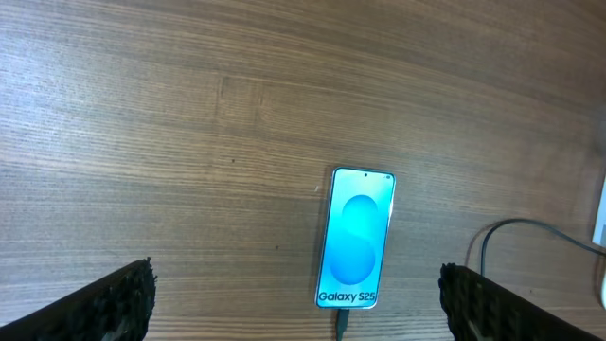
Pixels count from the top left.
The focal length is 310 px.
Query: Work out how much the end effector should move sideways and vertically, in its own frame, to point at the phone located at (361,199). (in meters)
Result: Aligning the claw with the phone located at (361,199) in the end effector's frame takes 0.059 m to the right and 0.091 m down.
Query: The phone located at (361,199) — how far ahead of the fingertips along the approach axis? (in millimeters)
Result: Around 198 mm forward.
